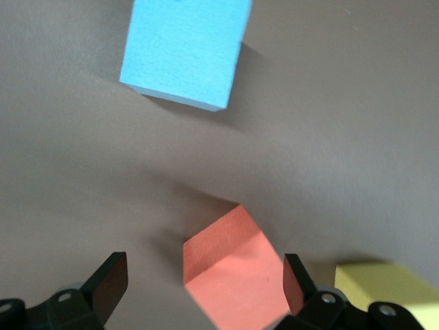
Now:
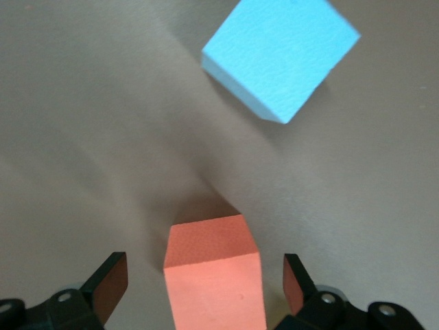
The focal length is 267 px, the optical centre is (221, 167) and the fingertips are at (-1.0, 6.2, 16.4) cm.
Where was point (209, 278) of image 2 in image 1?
[229, 276]
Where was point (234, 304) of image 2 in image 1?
[264, 287]
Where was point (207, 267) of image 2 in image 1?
[223, 267]
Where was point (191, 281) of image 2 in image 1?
[214, 285]
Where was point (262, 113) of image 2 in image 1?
[207, 107]
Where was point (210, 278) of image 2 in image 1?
[230, 274]
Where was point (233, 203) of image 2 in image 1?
[228, 197]
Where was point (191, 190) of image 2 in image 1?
[185, 204]
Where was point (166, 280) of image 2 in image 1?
[191, 295]
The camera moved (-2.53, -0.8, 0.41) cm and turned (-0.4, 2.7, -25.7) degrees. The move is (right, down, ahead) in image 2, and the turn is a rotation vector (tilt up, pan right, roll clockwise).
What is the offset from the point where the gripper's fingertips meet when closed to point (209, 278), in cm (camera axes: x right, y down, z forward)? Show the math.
Same point in image 1: (229, 276)
Lens distortion: small
Without the rotation = (229, 276) rotated by (0.4, -2.7, 25.7) degrees = (169, 264)
Parallax in x = 169 - 209 = -40 px
Pixels from centre = 169 - 221 = -52 px
Depth = (focal length × move right - pixels from centre × move ahead) / parallax = (267 × (-2.53) - (-52) × 0.41) / (-40) = (-675.51 - (-21.32)) / (-40) = -654.19 / (-40) = 16.4 cm
Right of the camera = (x - centre x) × depth / focal length = (209 - 221) × 16.4 / 267 = -0.7 cm
Down from the camera = (y - centre y) × depth / focal length = (278 - 167) × 16.4 / 267 = 6.8 cm
Offset = (right, down, depth) - fingertips = (-0.7, 6.8, 16.4) - (-1.0, 6.2, 16.4) = (0.3, 0.6, 0.0) cm
Between the fingers? yes
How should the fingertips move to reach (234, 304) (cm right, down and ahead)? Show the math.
Same point in image 1: (264, 287)
Lens distortion: small
Without the rotation = (264, 287) rotated by (0.4, -2.7, 25.7) degrees = (196, 289)
Parallax in x = 196 - 234 = -38 px
Pixels from centre = 196 - 221 = -25 px
Depth = (focal length × move right - pixels from centre × move ahead) / parallax = (267 × (-2.53) - (-25) × 0.41) / (-38) = (-675.51 - (-10.25)) / (-38) = -665.26 / (-38) = 17.5 cm
Right of the camera = (x - centre x) × depth / focal length = (234 - 221) × 17.5 / 267 = 0.9 cm
Down from the camera = (y - centre y) × depth / focal length = (304 - 167) × 17.5 / 267 = 9.0 cm
Offset = (right, down, depth) - fingertips = (0.9, 9.0, 17.5) - (-1.0, 6.2, 16.4) = (1.9, 2.8, 1.1) cm
Between the fingers? no
